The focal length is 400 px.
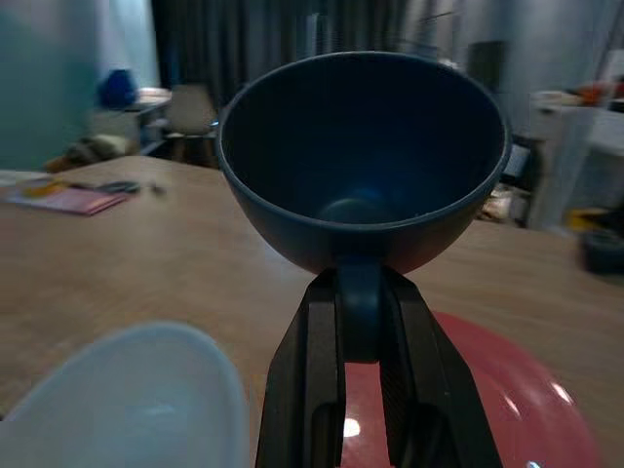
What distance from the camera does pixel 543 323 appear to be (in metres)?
0.37

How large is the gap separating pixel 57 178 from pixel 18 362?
501 millimetres

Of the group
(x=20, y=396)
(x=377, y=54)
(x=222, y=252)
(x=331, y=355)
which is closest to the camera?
(x=331, y=355)

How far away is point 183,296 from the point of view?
0.40m

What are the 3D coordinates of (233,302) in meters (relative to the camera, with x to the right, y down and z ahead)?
(-0.082, 0.081, 0.391)

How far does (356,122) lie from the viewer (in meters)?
0.16

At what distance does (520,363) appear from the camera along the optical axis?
0.30 metres

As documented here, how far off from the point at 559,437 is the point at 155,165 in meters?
0.80

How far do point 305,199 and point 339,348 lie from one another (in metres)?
0.10

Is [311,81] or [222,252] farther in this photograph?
[222,252]

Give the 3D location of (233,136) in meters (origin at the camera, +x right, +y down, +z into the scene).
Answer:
(-0.027, -0.028, 0.129)

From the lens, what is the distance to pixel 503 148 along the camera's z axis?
10.5cm

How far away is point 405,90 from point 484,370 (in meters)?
0.24

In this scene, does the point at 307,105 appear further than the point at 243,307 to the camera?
No

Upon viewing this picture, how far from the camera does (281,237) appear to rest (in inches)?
4.18

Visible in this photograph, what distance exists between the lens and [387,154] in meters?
0.17

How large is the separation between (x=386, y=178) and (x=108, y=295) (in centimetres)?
34.1

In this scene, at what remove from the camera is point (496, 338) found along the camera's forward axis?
0.32 meters

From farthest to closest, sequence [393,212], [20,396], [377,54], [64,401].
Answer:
[20,396]
[64,401]
[393,212]
[377,54]

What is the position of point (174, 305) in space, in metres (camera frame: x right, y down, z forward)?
(-0.139, 0.082, 0.382)

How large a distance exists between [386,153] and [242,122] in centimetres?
6.5

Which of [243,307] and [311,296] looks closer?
[311,296]

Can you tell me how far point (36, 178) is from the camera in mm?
702
